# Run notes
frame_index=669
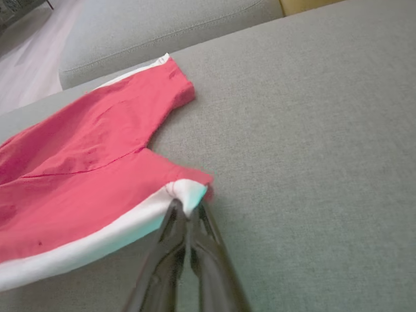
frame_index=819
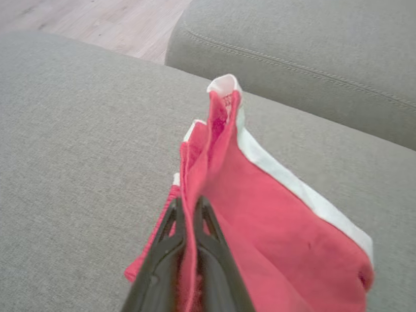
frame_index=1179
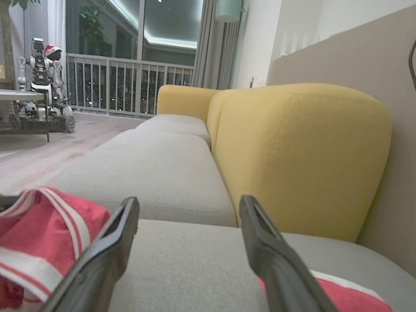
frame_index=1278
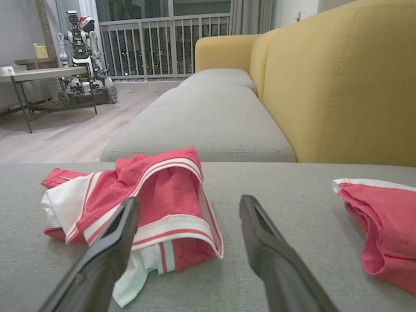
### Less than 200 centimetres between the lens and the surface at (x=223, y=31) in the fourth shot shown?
No.

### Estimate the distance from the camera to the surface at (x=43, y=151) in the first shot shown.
Its depth is about 31.3 centimetres.

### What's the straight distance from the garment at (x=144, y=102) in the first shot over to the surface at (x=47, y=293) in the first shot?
My estimate is 25.3 centimetres.

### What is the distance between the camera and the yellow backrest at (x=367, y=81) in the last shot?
It's about 57.1 centimetres away.

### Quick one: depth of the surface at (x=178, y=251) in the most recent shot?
The camera is 23.2 centimetres from the surface at (x=178, y=251) in the most recent shot.

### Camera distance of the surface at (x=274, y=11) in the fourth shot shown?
It's roughly 344.6 centimetres from the lens.

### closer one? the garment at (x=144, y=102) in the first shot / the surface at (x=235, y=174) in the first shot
The surface at (x=235, y=174) in the first shot, by the look of it.

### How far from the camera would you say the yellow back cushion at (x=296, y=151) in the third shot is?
About 60.4 centimetres.

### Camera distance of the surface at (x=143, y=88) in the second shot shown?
The surface at (x=143, y=88) in the second shot shown sits about 29.1 centimetres away.

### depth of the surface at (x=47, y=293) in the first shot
I'd say 22.8 centimetres.

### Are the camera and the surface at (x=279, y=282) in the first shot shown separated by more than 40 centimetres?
No.

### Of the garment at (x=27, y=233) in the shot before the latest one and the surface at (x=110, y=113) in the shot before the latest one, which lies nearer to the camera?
Pretty sure it's the garment at (x=27, y=233) in the shot before the latest one.

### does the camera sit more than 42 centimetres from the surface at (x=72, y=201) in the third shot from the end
No.

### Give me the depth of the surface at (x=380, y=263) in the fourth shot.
23.4 centimetres or so.

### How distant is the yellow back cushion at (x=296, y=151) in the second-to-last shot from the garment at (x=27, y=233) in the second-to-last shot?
Close to 54.8 centimetres.

